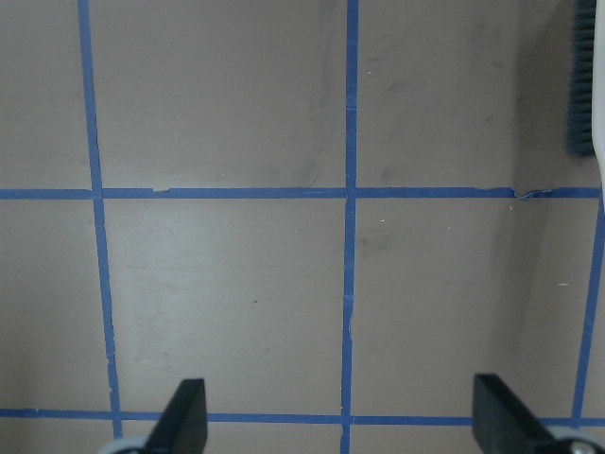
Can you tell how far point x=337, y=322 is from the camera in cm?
44.1
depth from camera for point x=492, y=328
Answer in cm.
43.6
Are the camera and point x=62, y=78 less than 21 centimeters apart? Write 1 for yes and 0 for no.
0
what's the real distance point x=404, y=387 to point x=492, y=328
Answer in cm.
10.7
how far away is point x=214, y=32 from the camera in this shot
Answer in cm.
39.3
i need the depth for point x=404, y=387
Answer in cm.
45.2
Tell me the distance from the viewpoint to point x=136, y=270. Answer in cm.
43.9
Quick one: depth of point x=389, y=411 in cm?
45.7
